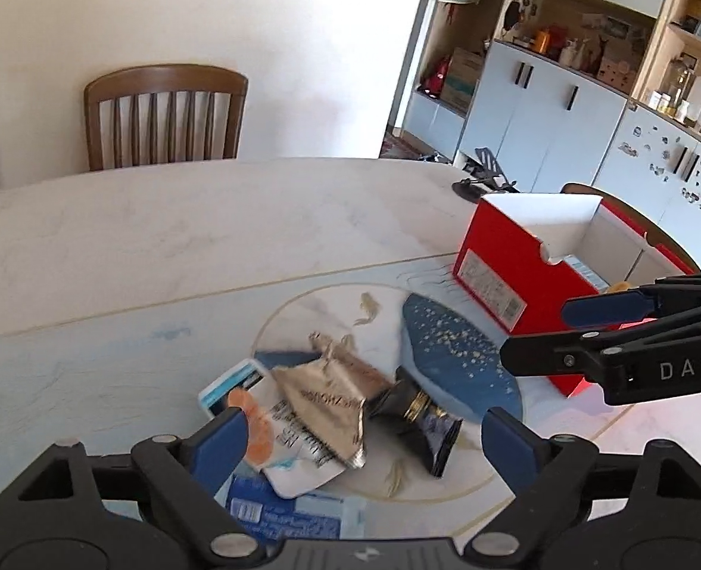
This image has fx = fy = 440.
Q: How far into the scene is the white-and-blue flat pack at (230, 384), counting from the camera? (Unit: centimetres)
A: 30.8 cm
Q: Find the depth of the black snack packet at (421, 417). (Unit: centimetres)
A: 29.8 cm
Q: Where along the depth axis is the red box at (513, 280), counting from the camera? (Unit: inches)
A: 17.1 in
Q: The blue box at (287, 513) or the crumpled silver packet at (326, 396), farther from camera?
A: the crumpled silver packet
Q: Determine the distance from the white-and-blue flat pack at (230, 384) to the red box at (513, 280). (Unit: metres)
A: 0.292 m
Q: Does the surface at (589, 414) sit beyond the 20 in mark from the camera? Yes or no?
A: no
